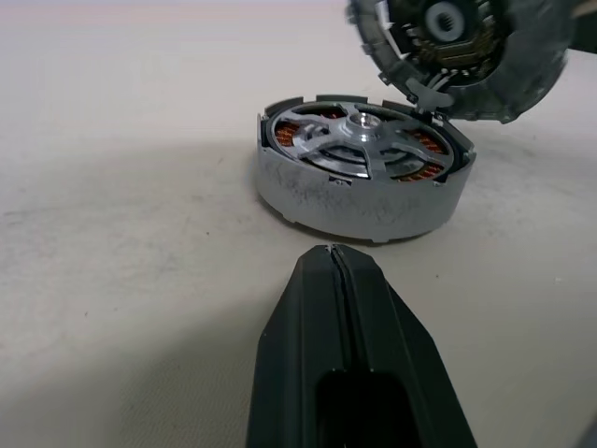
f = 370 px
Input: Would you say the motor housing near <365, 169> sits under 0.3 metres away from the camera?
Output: Yes
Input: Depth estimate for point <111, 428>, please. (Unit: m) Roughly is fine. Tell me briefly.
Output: Point <111, 428> appears at a camera distance of 0.08 metres.
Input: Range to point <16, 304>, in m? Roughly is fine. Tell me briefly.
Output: The image puts point <16, 304> at a depth of 0.11 metres.
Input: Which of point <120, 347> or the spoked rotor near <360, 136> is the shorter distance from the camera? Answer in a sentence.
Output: Between the spoked rotor near <360, 136> and point <120, 347>, the nearer to the camera turns out to be point <120, 347>.
